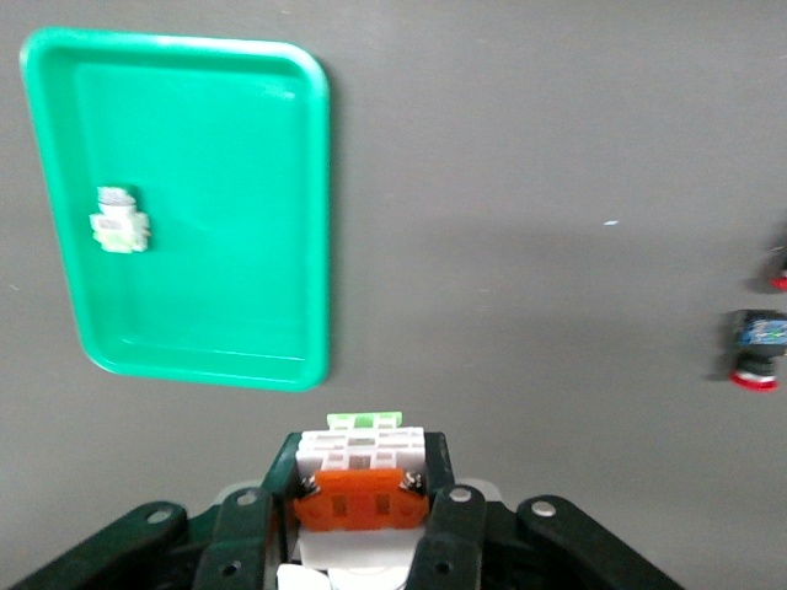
the green tray - width (meters): 0.266
the green tray distance to camera (meters): 0.438
